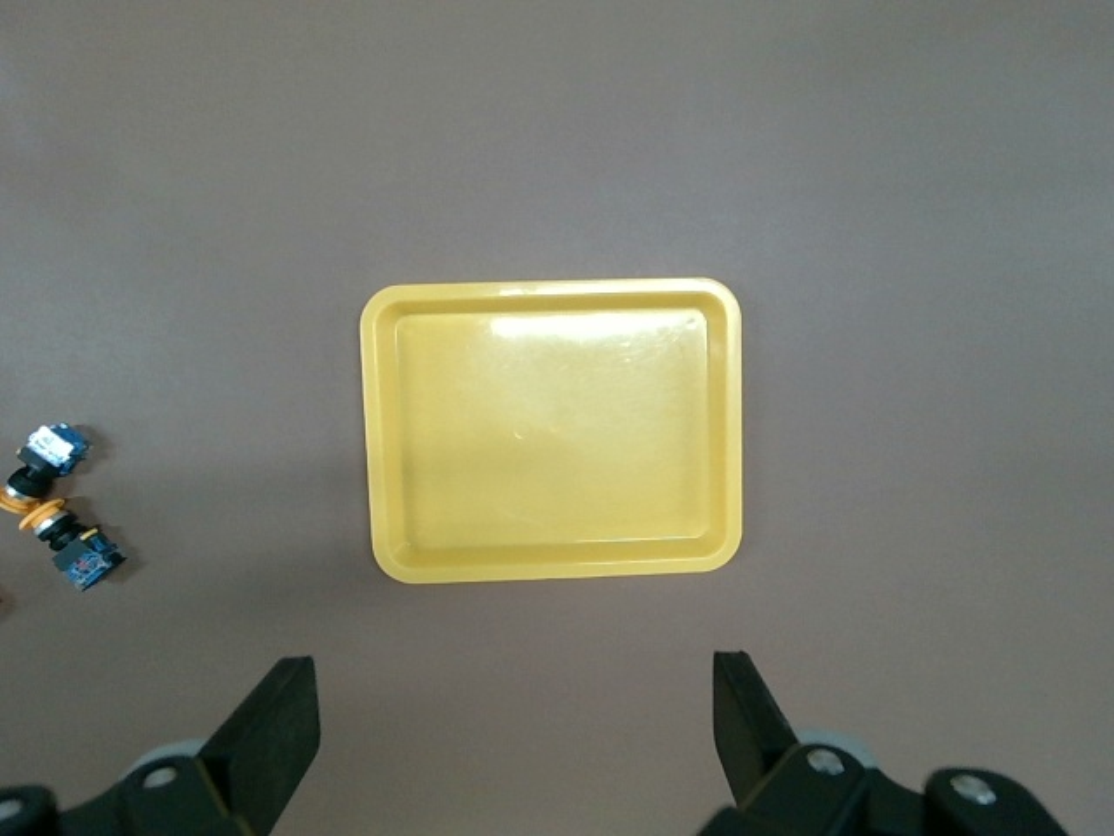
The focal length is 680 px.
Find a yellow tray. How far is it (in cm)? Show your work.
Pixel: (554, 422)
Endpoints: (368, 435), (740, 423)
Apparent size = sqrt((740 - 368)^2 + (435 - 423)^2) = 372 px
Actual size: about 32.9 cm
Distance from the camera = focal length * actual size / apparent size = 680 * 32.9 / 372 = 60.1 cm
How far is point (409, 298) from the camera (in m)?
0.581
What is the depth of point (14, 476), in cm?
57.8
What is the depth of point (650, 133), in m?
0.599
